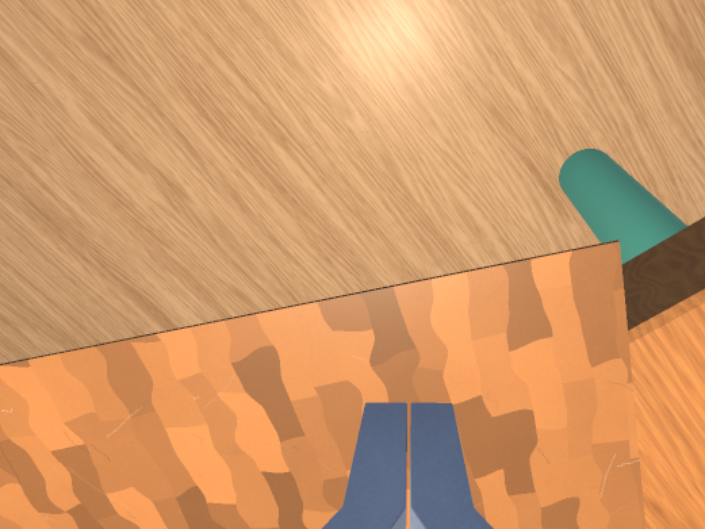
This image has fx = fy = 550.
How far the fingers are from the point at column 252, row 510? I need it in millimeters. Number only.
=> 66
How far does the point at column 34, row 405 sit from the gripper fingertips? I need it in millimeters. Number only.
=> 99
